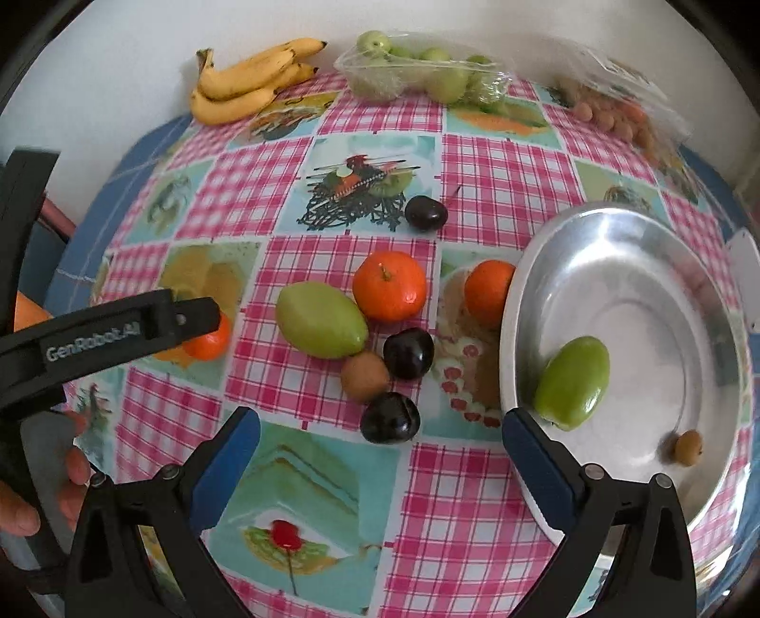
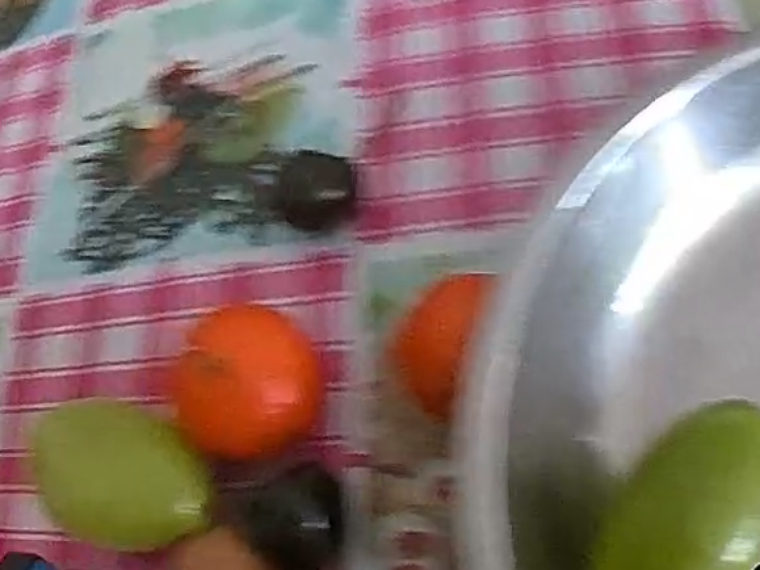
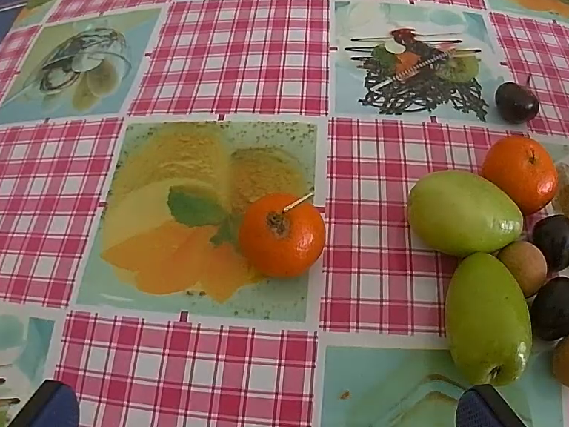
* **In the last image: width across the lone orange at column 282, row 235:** 3.8 centimetres
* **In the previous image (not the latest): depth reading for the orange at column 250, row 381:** 19.0 centimetres
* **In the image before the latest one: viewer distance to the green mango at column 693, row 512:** 15.1 centimetres
